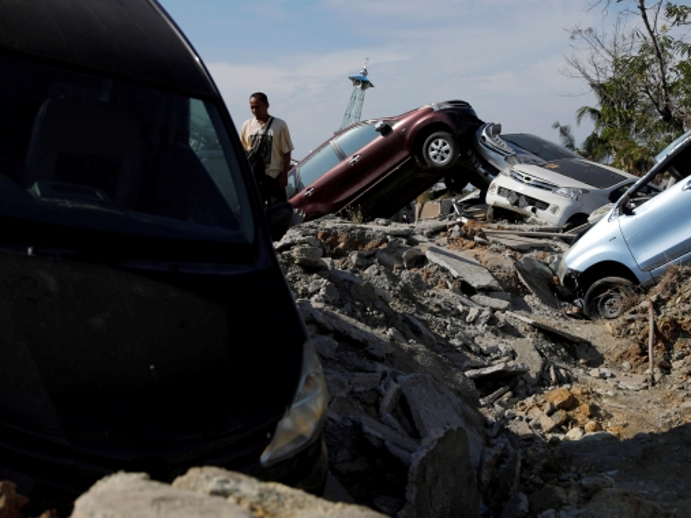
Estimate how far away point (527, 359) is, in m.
7.969
